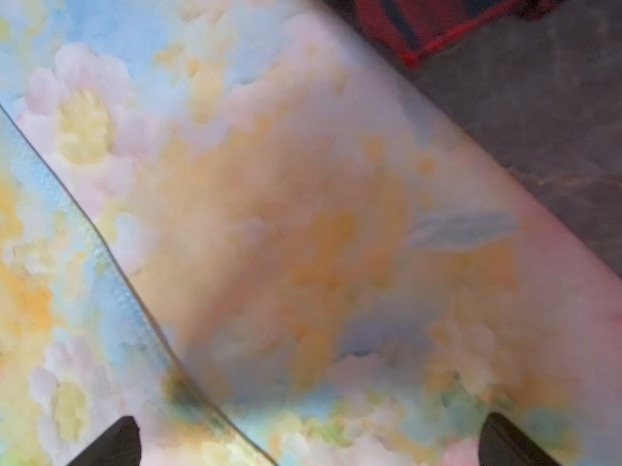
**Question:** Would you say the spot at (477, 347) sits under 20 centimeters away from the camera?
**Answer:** Yes

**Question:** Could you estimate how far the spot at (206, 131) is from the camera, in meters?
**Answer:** Around 0.110 meters

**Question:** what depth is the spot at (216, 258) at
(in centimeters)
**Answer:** Around 11.1 centimeters

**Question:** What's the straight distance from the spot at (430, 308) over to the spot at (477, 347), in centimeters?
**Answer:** Around 1.7 centimeters

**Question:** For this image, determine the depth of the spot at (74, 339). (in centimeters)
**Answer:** Around 12.4 centimeters

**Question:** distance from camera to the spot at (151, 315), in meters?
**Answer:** Around 0.114 meters

